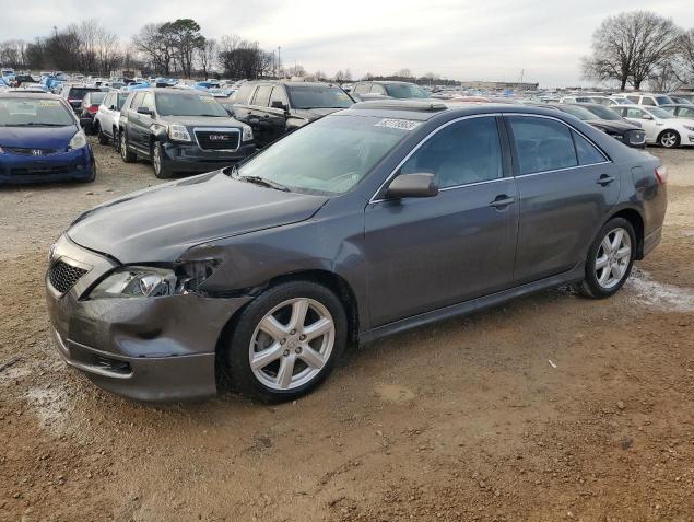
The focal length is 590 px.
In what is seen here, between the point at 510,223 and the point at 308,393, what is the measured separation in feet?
5.95

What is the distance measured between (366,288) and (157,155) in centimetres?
851

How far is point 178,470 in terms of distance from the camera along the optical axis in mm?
2752

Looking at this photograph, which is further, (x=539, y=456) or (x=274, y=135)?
(x=274, y=135)

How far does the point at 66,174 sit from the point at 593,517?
988cm

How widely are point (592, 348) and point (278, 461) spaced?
2419 mm

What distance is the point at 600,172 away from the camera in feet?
15.2

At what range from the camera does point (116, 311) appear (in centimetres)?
286

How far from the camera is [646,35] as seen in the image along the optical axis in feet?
233

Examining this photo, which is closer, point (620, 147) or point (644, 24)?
point (620, 147)

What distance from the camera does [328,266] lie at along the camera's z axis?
3229 mm

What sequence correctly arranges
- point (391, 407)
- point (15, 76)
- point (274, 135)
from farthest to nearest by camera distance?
1. point (15, 76)
2. point (274, 135)
3. point (391, 407)

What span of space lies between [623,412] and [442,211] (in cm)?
155

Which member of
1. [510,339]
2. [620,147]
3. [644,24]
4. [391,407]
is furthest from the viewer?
[644,24]

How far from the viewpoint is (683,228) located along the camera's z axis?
25.4 ft

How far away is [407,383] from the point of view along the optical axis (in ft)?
11.6

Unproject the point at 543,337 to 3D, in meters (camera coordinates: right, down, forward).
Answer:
(1.41, 0.55, 4.21)

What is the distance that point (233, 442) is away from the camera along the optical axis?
2955mm

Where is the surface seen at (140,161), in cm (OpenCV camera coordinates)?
(-479, -231, 1360)

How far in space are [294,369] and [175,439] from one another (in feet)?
2.44

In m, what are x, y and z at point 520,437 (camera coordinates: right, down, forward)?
(0.89, 0.91, 3.01)

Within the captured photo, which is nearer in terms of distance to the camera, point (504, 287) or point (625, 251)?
point (504, 287)

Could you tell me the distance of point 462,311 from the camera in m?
3.93
